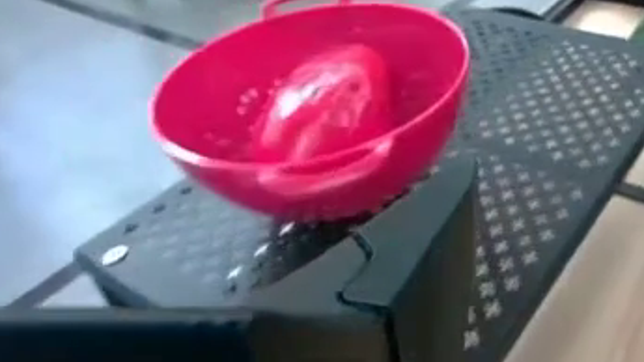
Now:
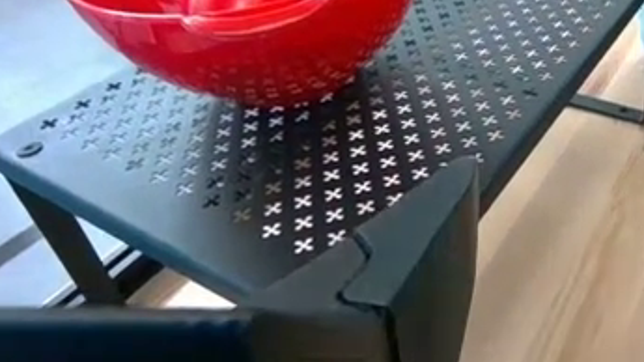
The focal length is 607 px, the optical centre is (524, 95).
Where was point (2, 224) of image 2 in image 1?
[50, 256]
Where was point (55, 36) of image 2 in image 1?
[104, 71]
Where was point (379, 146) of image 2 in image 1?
hidden
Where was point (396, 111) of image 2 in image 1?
hidden
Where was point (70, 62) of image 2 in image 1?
[117, 97]
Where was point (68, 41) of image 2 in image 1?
[116, 77]
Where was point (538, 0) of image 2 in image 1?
[570, 108]
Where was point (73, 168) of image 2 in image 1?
[155, 276]
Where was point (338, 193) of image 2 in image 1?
hidden
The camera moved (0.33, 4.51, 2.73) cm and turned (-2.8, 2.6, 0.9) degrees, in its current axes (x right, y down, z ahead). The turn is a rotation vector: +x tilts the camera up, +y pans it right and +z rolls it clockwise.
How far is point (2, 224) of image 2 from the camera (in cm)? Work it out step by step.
Same point in image 1: (50, 256)
Lens distortion: too large to triangulate
Depth ~ 159.5 cm
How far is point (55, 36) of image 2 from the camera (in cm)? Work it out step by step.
Same point in image 1: (104, 71)
Lens distortion: too large to triangulate
Depth ~ 248.6 cm
